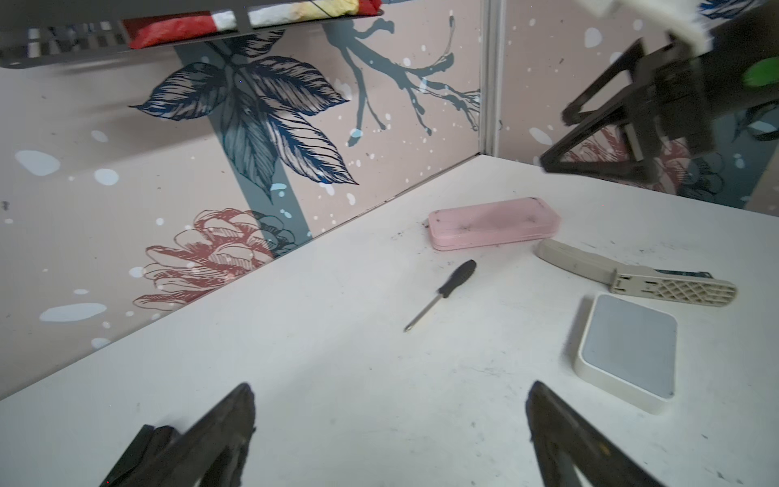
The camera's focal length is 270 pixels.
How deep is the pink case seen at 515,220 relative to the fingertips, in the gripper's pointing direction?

~0.341 m.

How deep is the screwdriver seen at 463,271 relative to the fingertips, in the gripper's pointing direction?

~0.267 m.

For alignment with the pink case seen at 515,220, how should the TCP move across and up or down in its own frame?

0.211 m to the right and 0.087 m down.

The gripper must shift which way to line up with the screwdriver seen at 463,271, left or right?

Right.

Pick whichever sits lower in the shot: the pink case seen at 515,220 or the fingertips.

The fingertips.

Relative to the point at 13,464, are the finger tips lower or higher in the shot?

Higher.

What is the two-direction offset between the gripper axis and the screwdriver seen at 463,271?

0.113 m to the right and 0.128 m down.

